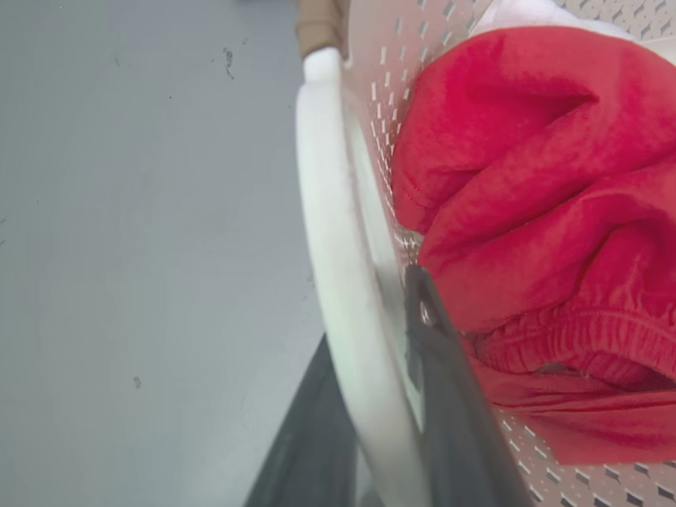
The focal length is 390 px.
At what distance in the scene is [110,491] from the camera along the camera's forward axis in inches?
19.06

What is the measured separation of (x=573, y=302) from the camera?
0.509ft

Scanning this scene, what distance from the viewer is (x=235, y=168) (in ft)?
1.615

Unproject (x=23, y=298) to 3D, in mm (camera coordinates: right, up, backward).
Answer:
(-396, -58, -533)

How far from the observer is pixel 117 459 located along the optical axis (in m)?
0.486

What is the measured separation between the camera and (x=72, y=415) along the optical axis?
0.503 metres

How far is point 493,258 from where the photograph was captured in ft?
0.542

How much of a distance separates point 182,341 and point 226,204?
17.1cm

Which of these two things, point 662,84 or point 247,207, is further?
point 247,207

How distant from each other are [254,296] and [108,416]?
0.228 meters

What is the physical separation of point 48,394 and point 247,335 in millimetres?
264

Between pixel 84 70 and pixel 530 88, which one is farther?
pixel 84 70

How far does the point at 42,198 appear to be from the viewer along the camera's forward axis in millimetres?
539

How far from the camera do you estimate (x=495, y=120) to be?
0.165m

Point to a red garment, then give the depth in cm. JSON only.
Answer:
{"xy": [574, 218], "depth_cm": 14.9}

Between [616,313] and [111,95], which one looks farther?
[111,95]

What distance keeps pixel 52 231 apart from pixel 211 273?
0.221 metres

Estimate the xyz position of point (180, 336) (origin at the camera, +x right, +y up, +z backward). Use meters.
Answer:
(-0.185, -0.099, -0.486)
